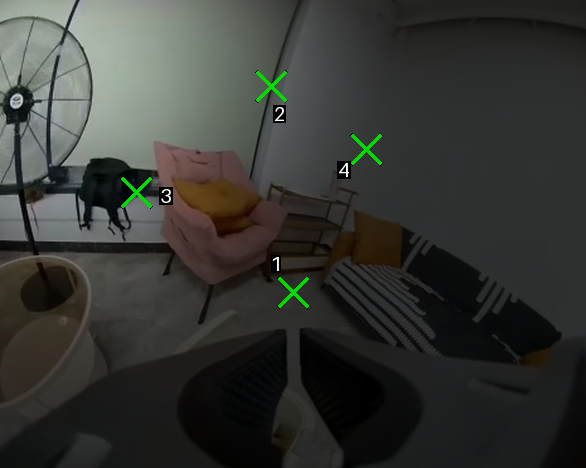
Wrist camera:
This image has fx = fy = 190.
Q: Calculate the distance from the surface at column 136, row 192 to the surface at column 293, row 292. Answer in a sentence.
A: That's roughly 1.49 m.
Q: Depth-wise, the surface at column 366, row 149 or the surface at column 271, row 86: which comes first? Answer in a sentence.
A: The surface at column 271, row 86 is closer to the camera.
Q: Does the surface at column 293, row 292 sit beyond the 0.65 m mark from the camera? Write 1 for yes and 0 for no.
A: 1
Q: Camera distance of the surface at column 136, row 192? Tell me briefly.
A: 1.24 m, roughly.
